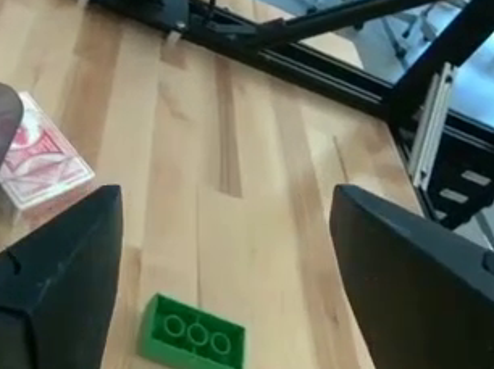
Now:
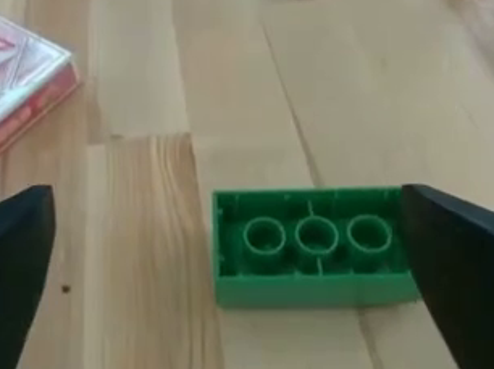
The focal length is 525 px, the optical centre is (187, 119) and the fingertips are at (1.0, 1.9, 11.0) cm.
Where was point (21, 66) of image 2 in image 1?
[65, 170]
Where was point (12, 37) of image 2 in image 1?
[62, 147]
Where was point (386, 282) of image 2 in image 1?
out of view
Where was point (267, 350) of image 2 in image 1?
out of view
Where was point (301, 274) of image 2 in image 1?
[186, 351]
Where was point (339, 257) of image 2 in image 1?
[204, 349]
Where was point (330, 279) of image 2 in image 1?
[198, 358]
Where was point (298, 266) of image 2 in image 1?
[184, 346]
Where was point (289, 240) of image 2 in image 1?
[185, 332]
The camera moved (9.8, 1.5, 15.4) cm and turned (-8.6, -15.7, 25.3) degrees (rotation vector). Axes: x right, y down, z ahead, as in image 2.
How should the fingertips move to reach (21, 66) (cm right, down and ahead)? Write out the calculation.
In image 1: (65, 170)
Lens distortion: small
Corrected for the turn = (65, 170) rotated by (8.6, 15.7, -25.3) degrees = (222, 108)
Disparity in x = 222 - 21 = 201 px
Pixels from centre = 222 - 187 = 35 px
Depth = (focal length · move right - pixels from centre · move ahead) / disparity = (525 · 9.8 - 35 · 15.4) / 201 = (5145 - 539) / 201 = 4606 / 201 = 22.9 cm
Right of the camera = (x - centre x) · depth / focal length = (21 - 187) · 22.9 / 525 = -7.2 cm
Down from the camera = (y - centre y) · depth / focal length = (66 - 119) · 22.9 / 525 = -2.3 cm
From the fingertips = (right, down, depth) - fingertips = (-7.2, -2.3, 22.9) - (1.0, 1.9, 11.0) = (-8.2, -4.2, 11.9) cm
Between the fingers? no
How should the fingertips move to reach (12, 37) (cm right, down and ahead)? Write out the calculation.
In image 1: (62, 147)
Lens distortion: small
Corrected for the turn = (62, 147) rotated by (8.6, 15.7, -25.3) degrees = (210, 89)
Disparity in x = 210 - 12 = 198 px
Pixels from centre = 210 - 187 = 23 px
Depth = (focal length · move right - pixels from centre · move ahead) / disparity = (525 · 9.8 - 23 · 15.4) / 198 = (5145 - 354.2) / 198 = 4790.8 / 198 = 24.2 cm
Right of the camera = (x - centre x) · depth / focal length = (12 - 187) · 24.2 / 525 = -8.1 cm
Down from the camera = (y - centre y) · depth / focal length = (37 - 119) · 24.2 / 525 = -3.8 cm
From the fingertips = (right, down, depth) - fingertips = (-8.1, -3.8, 24.2) - (1.0, 1.9, 11.0) = (-9.1, -5.7, 13.2) cm
Between the fingers? no
